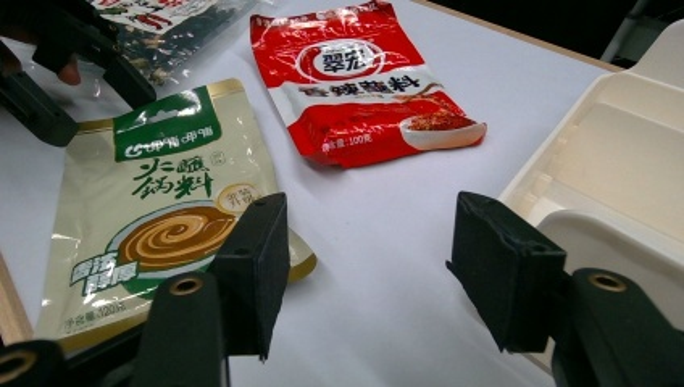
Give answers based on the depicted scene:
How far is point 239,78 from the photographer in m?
0.33

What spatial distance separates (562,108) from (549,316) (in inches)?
12.08

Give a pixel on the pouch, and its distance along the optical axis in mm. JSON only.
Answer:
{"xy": [160, 210], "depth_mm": 198}

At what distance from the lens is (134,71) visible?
10.45 inches

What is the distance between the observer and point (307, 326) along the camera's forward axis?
16.9cm

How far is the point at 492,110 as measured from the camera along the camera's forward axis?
1.010ft

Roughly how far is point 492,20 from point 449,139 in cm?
198.9

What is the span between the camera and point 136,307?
15.9 cm

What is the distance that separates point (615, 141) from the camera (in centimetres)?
20.7

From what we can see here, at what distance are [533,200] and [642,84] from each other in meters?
0.10

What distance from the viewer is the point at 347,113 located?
0.26m

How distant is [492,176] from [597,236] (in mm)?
135

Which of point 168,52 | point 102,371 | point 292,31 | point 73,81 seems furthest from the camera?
point 292,31

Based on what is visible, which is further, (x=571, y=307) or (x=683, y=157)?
(x=683, y=157)

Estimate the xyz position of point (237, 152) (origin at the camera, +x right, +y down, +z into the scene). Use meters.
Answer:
(-0.074, -0.029, 0.251)

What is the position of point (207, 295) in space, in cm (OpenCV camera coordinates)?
(-2.5, 1.9, 6.4)

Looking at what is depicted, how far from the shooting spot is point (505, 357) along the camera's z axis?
16.3 centimetres

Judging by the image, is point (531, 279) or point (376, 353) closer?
point (531, 279)
